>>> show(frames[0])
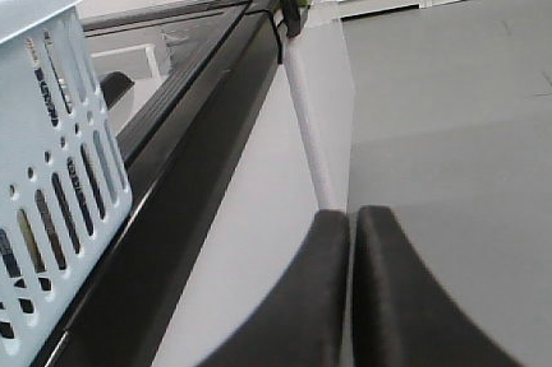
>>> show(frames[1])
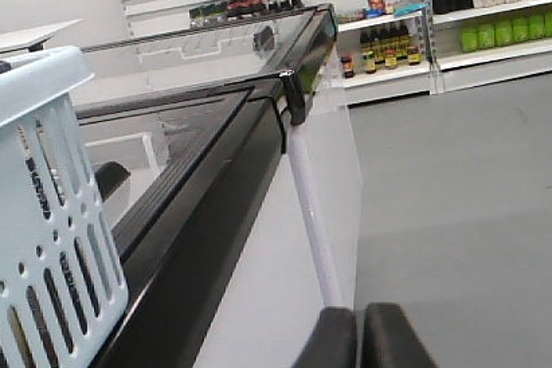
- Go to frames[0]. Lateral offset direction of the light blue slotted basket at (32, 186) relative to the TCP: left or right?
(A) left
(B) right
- (A)
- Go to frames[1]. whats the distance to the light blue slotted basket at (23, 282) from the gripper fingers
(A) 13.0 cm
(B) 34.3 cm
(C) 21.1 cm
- (C)
